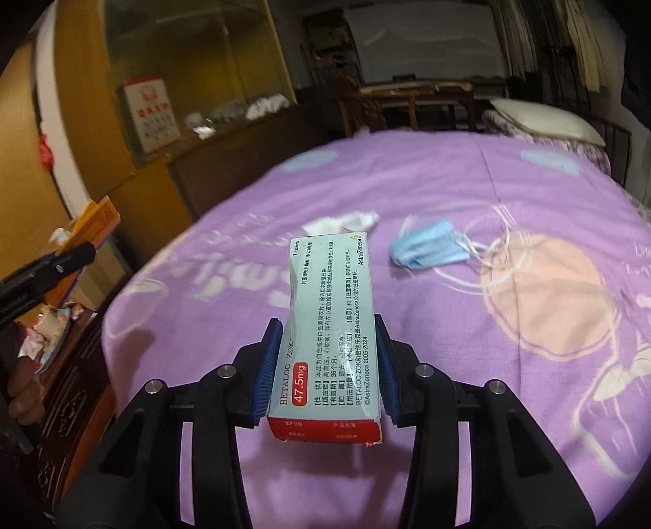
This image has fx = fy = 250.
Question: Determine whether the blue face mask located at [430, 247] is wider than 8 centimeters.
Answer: no

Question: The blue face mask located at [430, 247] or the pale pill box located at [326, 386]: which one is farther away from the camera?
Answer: the blue face mask

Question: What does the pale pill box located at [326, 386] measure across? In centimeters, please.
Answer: about 3.9 centimeters

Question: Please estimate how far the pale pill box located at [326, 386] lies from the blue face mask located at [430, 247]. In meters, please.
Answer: about 0.160 meters

